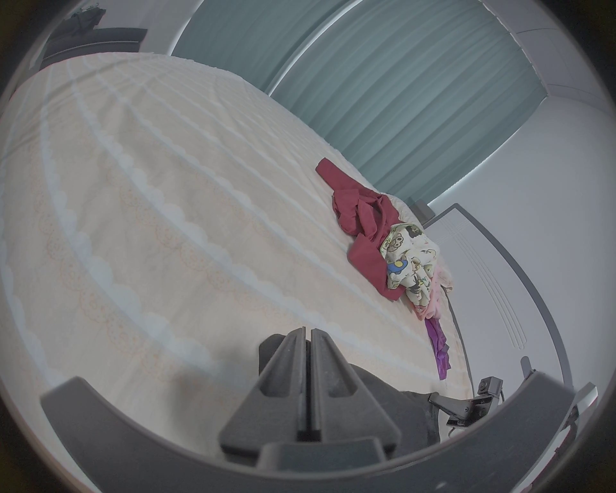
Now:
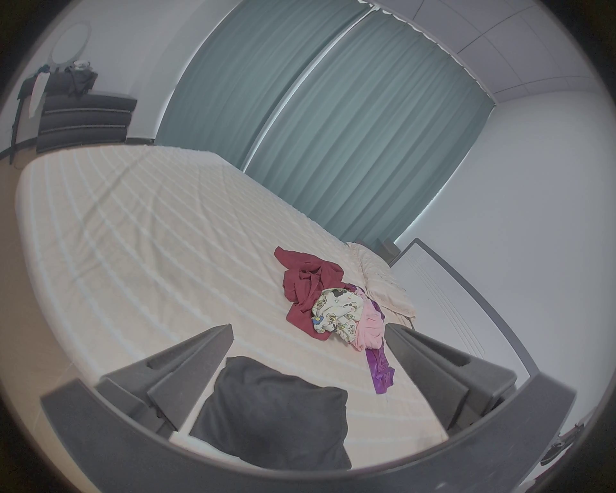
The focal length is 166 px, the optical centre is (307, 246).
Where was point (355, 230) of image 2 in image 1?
[387, 183]
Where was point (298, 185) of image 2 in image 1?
[330, 121]
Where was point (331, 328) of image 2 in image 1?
[411, 283]
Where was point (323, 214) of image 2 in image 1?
[354, 158]
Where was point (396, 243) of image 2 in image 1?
[430, 205]
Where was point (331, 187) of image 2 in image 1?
[369, 128]
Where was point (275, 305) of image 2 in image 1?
[329, 233]
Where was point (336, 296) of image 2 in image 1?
[411, 236]
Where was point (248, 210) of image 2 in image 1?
[277, 120]
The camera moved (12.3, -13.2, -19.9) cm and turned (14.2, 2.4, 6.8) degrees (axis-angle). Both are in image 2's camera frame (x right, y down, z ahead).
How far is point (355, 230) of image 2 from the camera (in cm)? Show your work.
Match in image 1: (387, 183)
Lens distortion: too large to triangulate
Depth ≈ 175.6 cm
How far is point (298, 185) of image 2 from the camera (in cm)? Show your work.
Match in image 1: (330, 121)
Lens distortion: too large to triangulate
Depth ≈ 162.8 cm
